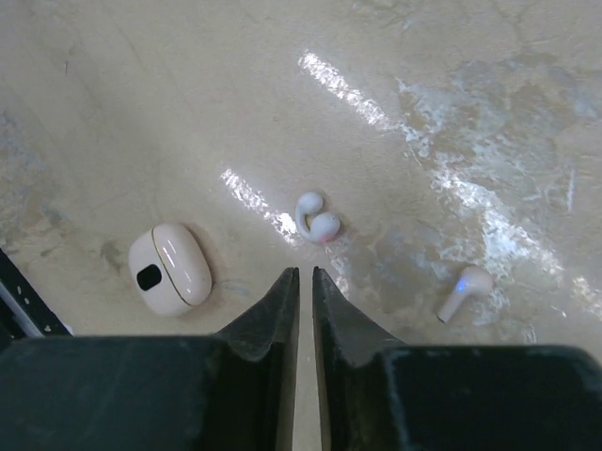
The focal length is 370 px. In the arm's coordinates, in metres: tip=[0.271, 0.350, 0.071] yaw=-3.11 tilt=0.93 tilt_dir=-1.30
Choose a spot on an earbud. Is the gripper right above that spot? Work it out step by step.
Earbud: pixel (324, 227)
Going straight down, the gripper lands at: (337, 265)
Error right in the picture ≈ -0.004 m
Error up in the picture ≈ 0.020 m
Picture right, in the arm's axes = (cos(yaw), sin(yaw)) = (cos(-3.11), sin(-3.11)) = (-1.000, -0.032)
Picture up, in the arm's axes = (-sin(yaw), cos(yaw)) = (0.032, -1.000)
Move = error right · picture right + error up · picture up = -0.004 · (-1.000, -0.032) + 0.020 · (0.032, -1.000) = (0.005, -0.020) m
New position = tip + move = (0.271, 0.350) + (0.005, -0.020) = (0.276, 0.330) m
Length of the move = √(0.005² + (-0.020)²) = 0.021 m
Lined up (within 0.02 m)? 0.021 ≥ 0.02, so no
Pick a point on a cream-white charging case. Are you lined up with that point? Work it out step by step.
Cream-white charging case: pixel (167, 263)
Going straight down, the gripper lands at: (337, 265)
Error right in the picture ≈ -0.093 m
Error up in the picture ≈ 0.000 m
Picture right, in the arm's axes = (cos(yaw), sin(yaw)) = (cos(-3.11), sin(-3.11)) = (-1.000, -0.032)
Picture up, in the arm's axes = (-sin(yaw), cos(yaw)) = (0.032, -1.000)
Move = error right · picture right + error up · picture up = -0.093 · (-1.000, -0.032) + 0.000 · (0.032, -1.000) = (0.093, 0.003) m
New position = tip + move = (0.271, 0.350) + (0.093, 0.003) = (0.364, 0.353) m
Length of the move = √(0.093² + 0.003²) = 0.093 m
Lined up (within 0.02 m)? 0.093 ≥ 0.02, so no
